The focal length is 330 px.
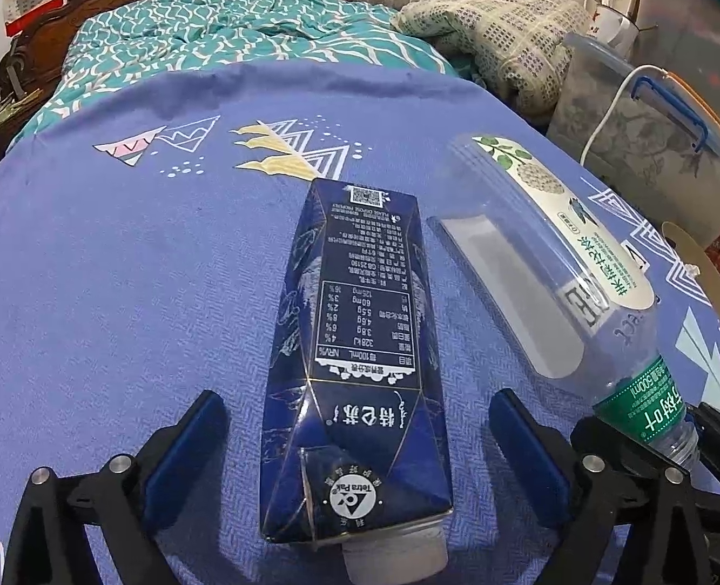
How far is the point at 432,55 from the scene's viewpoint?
56.2cm

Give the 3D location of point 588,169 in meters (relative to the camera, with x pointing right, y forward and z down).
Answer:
(0.433, 0.490, -0.239)

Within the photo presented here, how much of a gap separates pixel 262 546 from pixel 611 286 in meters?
0.16

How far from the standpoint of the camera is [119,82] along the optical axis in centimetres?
42.4

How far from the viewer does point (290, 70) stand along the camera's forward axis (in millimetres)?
354

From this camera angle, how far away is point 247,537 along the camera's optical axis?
0.09 metres

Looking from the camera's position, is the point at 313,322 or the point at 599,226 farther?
the point at 599,226

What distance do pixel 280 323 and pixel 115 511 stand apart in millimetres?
66

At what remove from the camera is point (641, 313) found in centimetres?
9.3

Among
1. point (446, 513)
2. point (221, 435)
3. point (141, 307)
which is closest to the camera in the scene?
point (446, 513)

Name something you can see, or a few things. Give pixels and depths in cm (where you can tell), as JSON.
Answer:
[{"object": "folded checked blanket", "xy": [504, 29]}, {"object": "dark blue drink carton", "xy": [356, 352], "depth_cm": 7.9}, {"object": "blue patterned cloth", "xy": [98, 277], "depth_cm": 14.2}, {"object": "teal quilt", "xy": [237, 33], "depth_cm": 71.2}]

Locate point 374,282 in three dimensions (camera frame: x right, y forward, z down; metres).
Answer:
(0.004, 0.094, -0.003)

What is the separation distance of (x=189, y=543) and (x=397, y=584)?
74mm

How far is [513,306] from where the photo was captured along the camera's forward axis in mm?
166

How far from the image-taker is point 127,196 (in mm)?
193

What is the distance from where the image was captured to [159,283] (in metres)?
0.15

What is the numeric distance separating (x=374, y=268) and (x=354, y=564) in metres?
0.08

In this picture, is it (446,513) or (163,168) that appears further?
(163,168)
